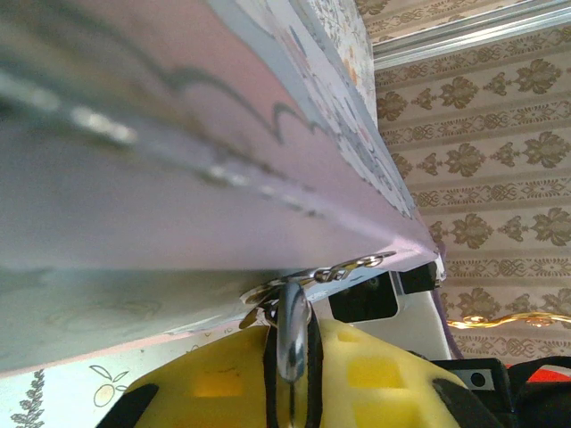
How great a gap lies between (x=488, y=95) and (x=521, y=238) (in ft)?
0.93

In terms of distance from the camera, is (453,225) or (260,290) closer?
(260,290)

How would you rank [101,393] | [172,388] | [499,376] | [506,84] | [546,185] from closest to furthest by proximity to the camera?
[172,388], [101,393], [499,376], [546,185], [506,84]

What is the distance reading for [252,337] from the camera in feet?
0.27

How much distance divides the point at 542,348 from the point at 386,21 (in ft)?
2.19

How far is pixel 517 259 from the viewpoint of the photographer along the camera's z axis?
0.63m

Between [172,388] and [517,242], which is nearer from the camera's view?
[172,388]

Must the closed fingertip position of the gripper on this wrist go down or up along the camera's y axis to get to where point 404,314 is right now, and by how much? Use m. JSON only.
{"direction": "down", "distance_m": 0.023}

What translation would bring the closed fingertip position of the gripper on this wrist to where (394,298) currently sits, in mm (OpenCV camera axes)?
(55, 10, 92)

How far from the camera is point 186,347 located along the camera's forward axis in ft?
0.57

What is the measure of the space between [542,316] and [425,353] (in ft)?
1.79

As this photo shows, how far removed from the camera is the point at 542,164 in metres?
0.62

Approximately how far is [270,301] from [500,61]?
78.4cm

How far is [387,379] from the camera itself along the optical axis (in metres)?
0.07

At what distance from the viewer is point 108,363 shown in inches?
5.31

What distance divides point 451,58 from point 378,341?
2.596 ft

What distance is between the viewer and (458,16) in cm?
67.2

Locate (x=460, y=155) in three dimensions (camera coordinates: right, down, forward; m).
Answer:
(0.342, -0.117, 0.686)

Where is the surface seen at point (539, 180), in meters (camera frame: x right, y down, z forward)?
(0.455, -0.062, 0.624)

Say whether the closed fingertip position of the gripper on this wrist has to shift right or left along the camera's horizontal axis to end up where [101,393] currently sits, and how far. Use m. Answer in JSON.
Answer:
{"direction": "left", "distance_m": 0.073}

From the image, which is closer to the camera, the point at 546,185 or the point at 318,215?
the point at 318,215

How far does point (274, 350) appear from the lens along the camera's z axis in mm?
78

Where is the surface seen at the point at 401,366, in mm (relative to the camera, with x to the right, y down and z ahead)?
(23, 31, 70)

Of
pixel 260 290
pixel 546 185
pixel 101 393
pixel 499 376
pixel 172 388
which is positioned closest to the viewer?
pixel 172 388

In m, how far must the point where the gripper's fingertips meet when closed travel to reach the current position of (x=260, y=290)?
0.02

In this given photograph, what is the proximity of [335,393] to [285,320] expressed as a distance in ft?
0.06

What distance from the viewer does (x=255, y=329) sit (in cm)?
8.6
